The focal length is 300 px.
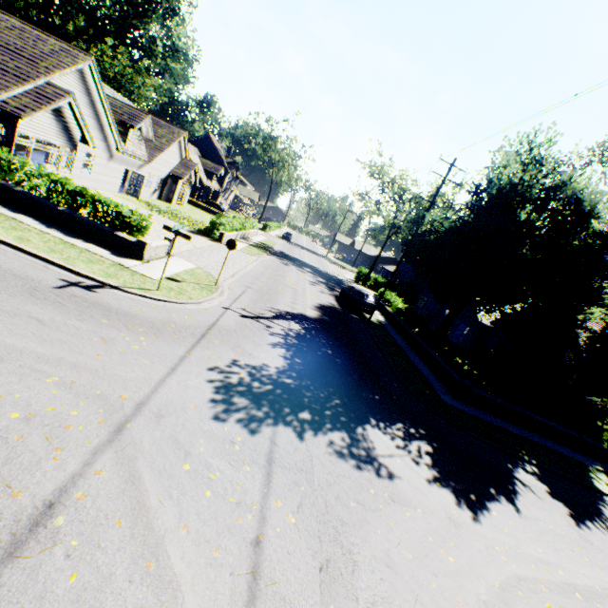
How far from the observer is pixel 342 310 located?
2234 centimetres

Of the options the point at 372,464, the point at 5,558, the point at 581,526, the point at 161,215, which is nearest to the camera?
the point at 5,558

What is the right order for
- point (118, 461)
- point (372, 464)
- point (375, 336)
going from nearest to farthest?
1. point (118, 461)
2. point (372, 464)
3. point (375, 336)

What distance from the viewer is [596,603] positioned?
621 centimetres

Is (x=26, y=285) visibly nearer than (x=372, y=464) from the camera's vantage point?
No

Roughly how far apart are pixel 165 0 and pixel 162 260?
77967 millimetres

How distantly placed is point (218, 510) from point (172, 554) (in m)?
0.85

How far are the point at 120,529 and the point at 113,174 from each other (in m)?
28.2

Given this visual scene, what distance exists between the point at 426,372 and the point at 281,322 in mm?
8423

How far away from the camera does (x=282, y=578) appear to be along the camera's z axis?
162 inches

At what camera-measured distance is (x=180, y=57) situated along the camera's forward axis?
227 ft

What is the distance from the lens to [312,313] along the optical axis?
58.1ft

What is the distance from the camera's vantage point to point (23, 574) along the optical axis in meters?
3.10

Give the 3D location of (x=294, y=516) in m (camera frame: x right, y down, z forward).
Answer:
(-0.15, 3.54, 5.07)

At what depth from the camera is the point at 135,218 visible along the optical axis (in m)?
12.9

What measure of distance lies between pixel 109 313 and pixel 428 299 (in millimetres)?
38424

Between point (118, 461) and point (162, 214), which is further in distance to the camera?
point (162, 214)

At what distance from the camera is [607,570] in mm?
7438

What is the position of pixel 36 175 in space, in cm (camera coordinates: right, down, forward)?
(-1095, -527, 1245)

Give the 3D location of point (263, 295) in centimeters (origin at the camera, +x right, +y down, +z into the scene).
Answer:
(-219, -44, 1652)

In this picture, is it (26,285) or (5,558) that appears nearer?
(5,558)

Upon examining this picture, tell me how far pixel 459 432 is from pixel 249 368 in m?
8.14

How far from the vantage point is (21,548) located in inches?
129
